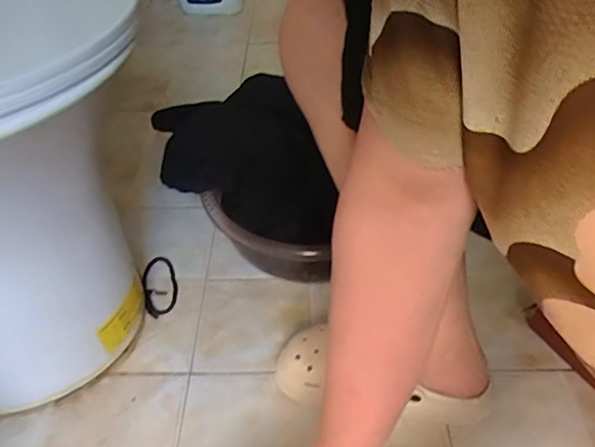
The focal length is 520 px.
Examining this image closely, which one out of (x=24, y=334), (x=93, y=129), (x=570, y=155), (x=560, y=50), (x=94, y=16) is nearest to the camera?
(x=560, y=50)

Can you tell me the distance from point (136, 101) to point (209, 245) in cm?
41.8

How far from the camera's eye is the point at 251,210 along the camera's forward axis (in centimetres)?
61.7

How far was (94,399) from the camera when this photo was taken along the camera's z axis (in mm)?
614

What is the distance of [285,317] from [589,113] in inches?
20.63

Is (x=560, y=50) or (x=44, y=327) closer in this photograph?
(x=560, y=50)

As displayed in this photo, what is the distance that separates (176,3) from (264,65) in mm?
291

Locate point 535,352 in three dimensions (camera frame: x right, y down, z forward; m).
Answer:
(0.290, 0.158, 0.633)

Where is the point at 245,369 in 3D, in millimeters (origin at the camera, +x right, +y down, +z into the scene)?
(-63, 177, 632)

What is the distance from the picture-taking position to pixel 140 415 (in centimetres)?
59.8

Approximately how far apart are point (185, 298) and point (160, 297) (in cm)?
3.4

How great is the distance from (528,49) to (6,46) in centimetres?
55.0

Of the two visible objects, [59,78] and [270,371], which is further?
[270,371]

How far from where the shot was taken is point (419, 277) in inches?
12.81

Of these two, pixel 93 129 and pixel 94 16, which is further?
pixel 94 16

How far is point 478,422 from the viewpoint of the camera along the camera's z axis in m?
0.569

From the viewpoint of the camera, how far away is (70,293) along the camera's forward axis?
0.563m

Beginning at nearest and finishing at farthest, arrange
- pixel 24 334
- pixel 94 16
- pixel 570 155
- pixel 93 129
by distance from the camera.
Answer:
pixel 570 155 → pixel 93 129 → pixel 24 334 → pixel 94 16

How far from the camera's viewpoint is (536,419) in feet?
1.897

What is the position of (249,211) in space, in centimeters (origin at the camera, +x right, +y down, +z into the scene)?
(-5.7, -1.5, 61.6)

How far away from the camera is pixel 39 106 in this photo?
1.176ft

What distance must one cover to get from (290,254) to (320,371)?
0.141 meters

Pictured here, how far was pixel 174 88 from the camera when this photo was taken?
3.595ft
